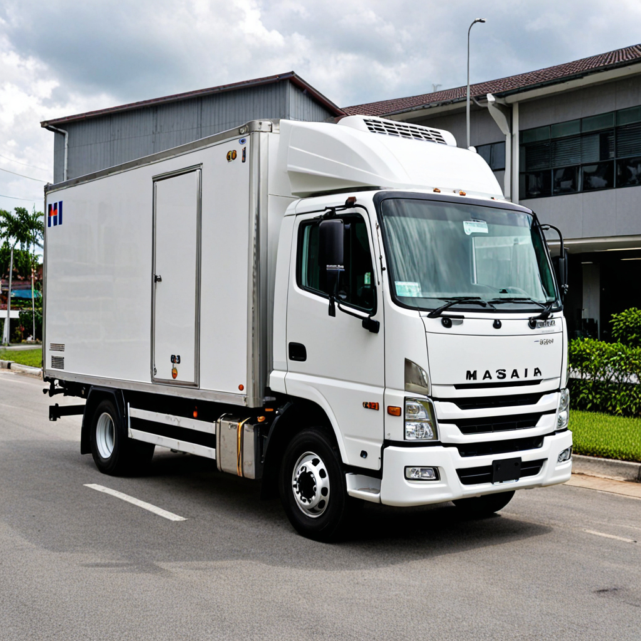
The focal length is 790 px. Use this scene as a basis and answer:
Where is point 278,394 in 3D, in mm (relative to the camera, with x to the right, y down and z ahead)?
(-361, 633, 6738)

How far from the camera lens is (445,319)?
5.64m

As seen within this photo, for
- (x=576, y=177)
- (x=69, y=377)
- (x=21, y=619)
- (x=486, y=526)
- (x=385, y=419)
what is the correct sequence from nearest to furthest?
(x=21, y=619)
(x=385, y=419)
(x=486, y=526)
(x=69, y=377)
(x=576, y=177)

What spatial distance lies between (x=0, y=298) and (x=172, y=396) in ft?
207

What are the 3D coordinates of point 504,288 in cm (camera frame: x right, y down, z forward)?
(145, -25, 619)

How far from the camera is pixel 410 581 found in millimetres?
5293

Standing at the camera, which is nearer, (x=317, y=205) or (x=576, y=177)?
(x=317, y=205)

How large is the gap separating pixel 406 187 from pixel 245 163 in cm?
149

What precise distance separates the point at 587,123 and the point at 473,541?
1728cm

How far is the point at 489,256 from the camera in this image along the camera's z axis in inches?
245

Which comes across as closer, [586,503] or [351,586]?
[351,586]

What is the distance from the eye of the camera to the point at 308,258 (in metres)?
6.38

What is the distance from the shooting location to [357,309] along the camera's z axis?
231 inches

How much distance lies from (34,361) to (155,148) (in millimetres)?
11889

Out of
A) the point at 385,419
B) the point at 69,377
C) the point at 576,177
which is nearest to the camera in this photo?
the point at 385,419

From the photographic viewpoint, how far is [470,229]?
20.4 ft

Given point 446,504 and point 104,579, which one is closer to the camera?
point 104,579

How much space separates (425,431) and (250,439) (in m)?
1.81

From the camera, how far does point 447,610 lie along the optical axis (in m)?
4.74

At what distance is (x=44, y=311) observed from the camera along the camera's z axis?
10.6 metres

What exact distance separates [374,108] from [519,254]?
81.9 feet

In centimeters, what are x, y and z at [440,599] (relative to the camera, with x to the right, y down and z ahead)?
(75, 174, 492)

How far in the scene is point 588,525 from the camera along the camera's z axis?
274 inches
